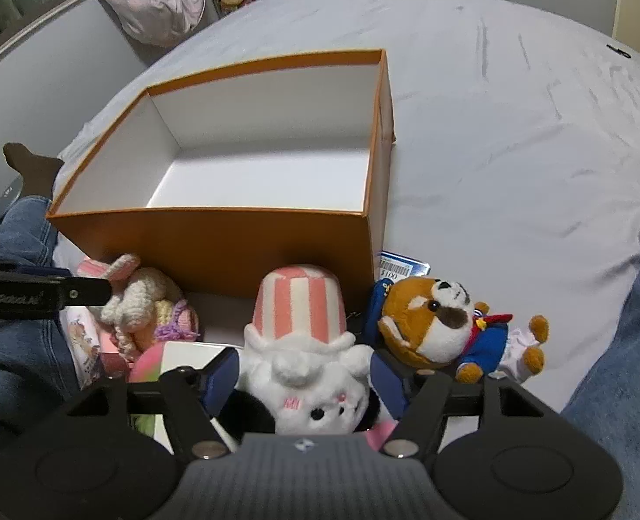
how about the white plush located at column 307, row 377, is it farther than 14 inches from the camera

no

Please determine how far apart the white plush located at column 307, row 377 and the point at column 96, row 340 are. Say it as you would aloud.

ten inches

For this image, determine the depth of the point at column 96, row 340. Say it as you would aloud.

eleven inches

